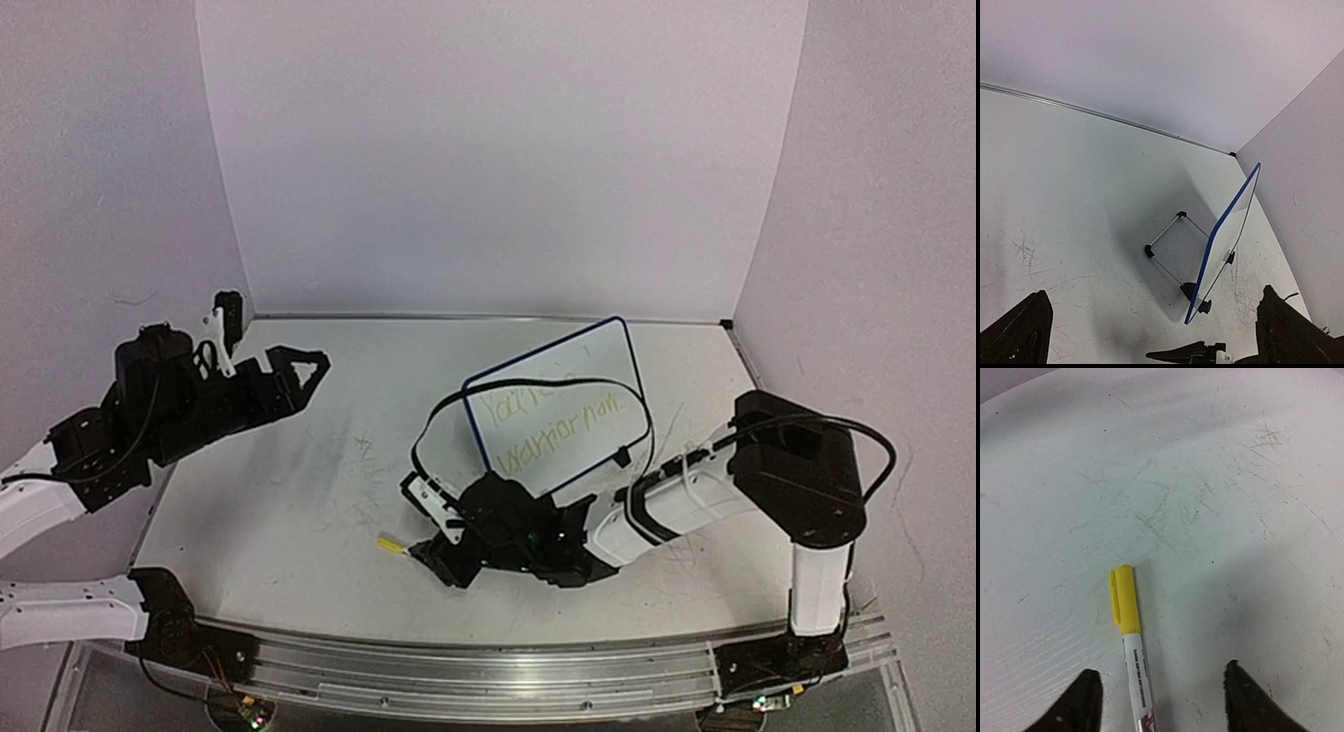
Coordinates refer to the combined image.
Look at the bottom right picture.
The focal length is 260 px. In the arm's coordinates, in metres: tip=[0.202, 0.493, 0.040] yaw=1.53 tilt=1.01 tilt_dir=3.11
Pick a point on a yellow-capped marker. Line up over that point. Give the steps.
Yellow-capped marker: at (1127, 618)
Spot straight below the gripper: (1167, 685)
Offset right in the picture ≈ -0.022 m
Offset up in the picture ≈ 0.037 m
Picture right, in the arm's axes = (cos(yaw), sin(yaw)) = (cos(1.53), sin(1.53)) = (0.041, 0.999)
Picture up, in the arm's axes = (-sin(yaw), cos(yaw)) = (-0.999, 0.041)
Move = offset right * picture right + offset up * picture up = -0.022 * (0.041, 0.999) + 0.037 * (-0.999, 0.041) = (-0.038, -0.020) m
Target = tip + move = (0.202, 0.493) + (-0.038, -0.020) = (0.164, 0.473) m
Distance to move = sqrt((-0.038)^2 + (-0.020)^2) = 0.043 m
Lined up before the move (within 0.02 m)? 0.043 >= 0.02, so no
